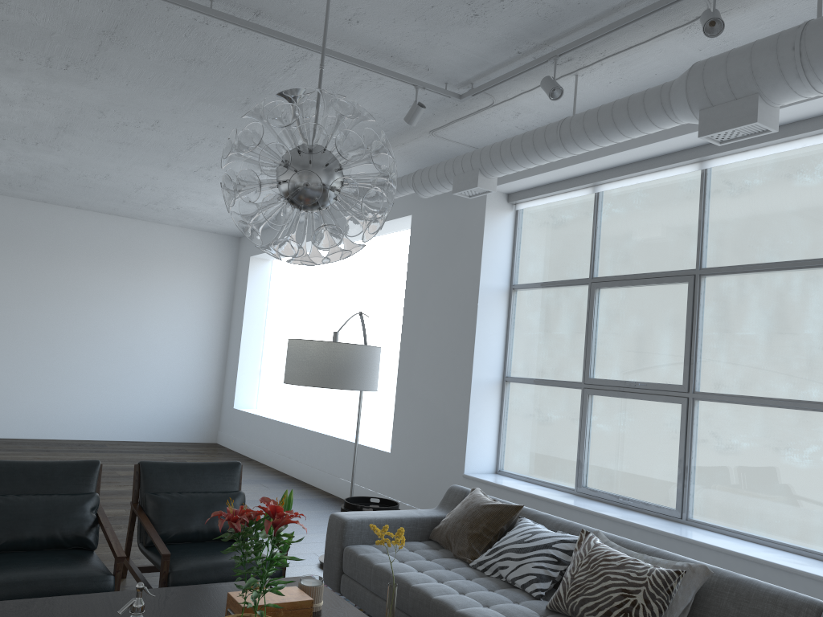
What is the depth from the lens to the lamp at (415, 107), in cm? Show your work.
Edges: (418, 87), (406, 123)
True size parallel to the image plane ~ 23.6 cm
Size in the image = sqrt((418 - 406)**2 + (123 - 87)**2) = 38 px
Focal length ~ 710 px
Depth = focal length * true size / size in the image = 710 * 23.6 / 38 = 440.9 cm
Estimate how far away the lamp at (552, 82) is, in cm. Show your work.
Edges: (554, 58), (562, 95)
True size parallel to the image plane ~ 21.1 cm
Size in the image = sqrt((562 - 554)**2 + (95 - 58)**2) = 38 px
Depth = focal length * true size / size in the image = 710 * 21.1 / 38 = 394.2 cm
